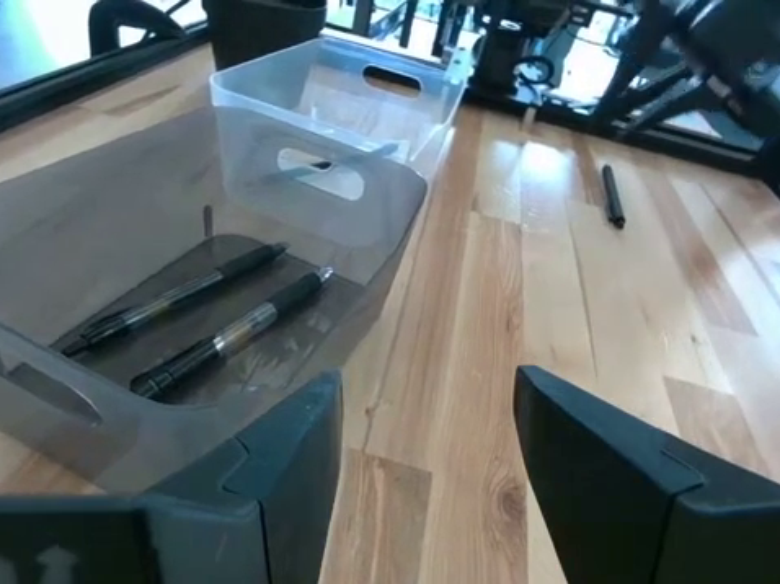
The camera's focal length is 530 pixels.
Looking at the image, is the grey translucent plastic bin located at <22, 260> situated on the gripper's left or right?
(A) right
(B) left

B

